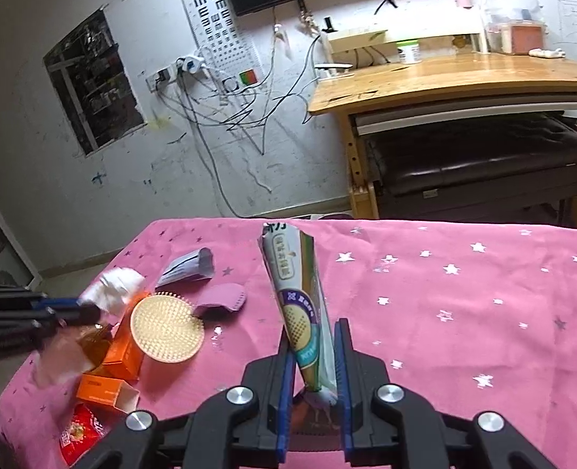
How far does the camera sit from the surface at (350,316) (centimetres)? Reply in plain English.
The distance from the camera to the surface at (350,316) is 22.9 cm.
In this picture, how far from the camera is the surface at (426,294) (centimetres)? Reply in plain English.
In this image, the depth of the surface at (426,294) is roughly 22.0 cm.
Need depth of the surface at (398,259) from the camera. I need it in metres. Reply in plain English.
The distance between the lens and the surface at (398,259) is 0.259 m.
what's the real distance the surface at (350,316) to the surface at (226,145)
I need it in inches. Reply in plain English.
A string stretched from the surface at (350,316) to the surface at (226,145) would measure 61.8 in.
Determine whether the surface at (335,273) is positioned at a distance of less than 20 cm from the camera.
No.
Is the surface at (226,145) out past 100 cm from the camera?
Yes.
